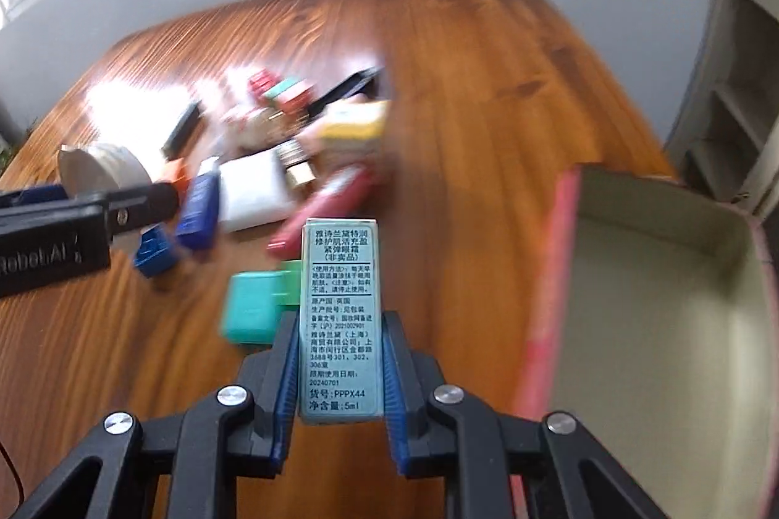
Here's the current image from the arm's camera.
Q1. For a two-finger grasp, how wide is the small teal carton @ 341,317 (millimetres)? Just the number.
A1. 24

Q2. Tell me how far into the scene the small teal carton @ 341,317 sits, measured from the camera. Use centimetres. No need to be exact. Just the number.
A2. 11

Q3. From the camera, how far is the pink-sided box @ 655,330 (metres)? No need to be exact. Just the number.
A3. 0.18

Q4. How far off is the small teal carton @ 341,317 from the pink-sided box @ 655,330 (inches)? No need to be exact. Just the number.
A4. 9

